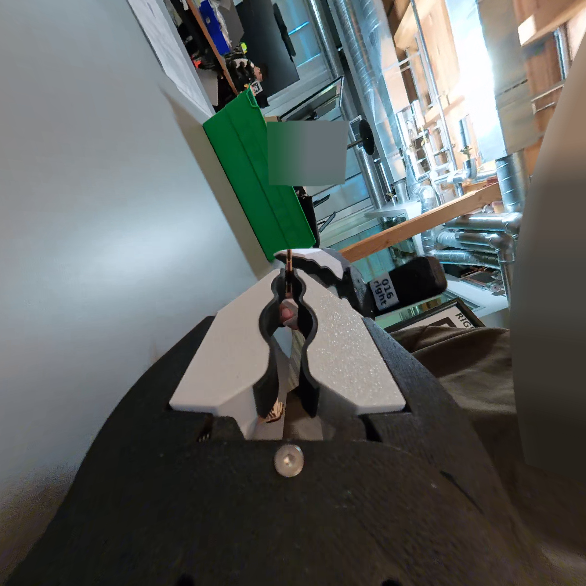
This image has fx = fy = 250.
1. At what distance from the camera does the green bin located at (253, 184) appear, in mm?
about 449 mm
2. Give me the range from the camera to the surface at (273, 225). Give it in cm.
about 47.0 cm
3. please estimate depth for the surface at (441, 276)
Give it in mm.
about 253 mm
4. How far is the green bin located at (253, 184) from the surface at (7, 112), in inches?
about 14.5 in
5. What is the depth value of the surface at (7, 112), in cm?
about 10.6 cm
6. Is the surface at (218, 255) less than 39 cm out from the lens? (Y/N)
Y
